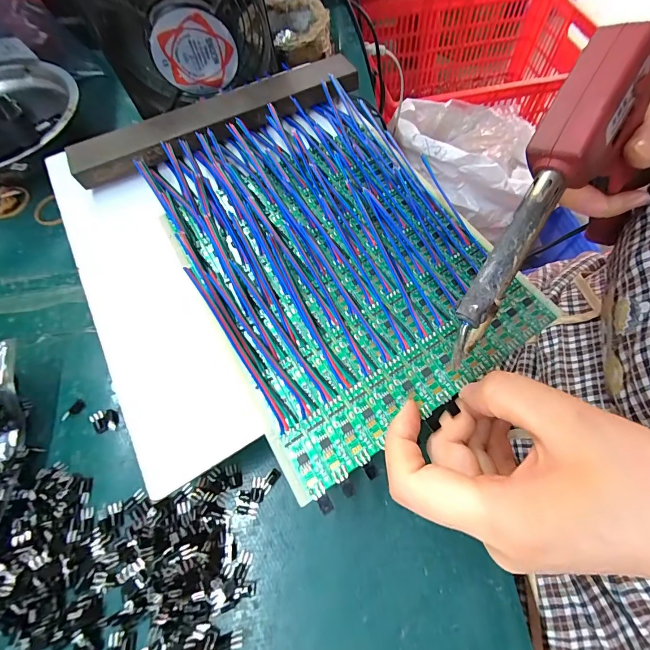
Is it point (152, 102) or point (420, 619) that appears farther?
point (152, 102)

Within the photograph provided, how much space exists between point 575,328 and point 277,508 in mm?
265

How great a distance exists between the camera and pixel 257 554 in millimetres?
202

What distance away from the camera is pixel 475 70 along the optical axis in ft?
3.904

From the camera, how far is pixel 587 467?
0.126m

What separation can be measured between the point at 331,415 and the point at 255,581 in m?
0.090

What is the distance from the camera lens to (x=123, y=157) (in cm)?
24.1

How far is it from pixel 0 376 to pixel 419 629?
251 millimetres

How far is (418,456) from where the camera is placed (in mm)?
149

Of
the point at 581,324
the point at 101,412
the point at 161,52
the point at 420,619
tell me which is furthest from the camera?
the point at 581,324

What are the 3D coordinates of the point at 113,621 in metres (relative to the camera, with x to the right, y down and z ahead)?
(-0.095, 0.135, 0.196)

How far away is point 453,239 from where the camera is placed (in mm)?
216

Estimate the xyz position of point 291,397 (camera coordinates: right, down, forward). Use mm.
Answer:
(-15, 35, 190)

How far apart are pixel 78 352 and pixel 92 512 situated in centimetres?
9.4

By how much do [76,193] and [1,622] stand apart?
23.3 centimetres

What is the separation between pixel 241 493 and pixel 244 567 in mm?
33

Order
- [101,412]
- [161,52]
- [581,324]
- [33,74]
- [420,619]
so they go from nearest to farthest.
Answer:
[420,619], [101,412], [161,52], [581,324], [33,74]

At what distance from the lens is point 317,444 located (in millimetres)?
180

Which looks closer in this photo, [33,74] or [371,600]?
[371,600]

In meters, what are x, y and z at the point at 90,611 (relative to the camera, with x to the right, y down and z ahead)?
(-0.107, 0.132, 0.199)

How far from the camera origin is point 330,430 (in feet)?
0.594

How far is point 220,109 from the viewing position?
250 mm

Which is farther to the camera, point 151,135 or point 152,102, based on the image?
point 152,102
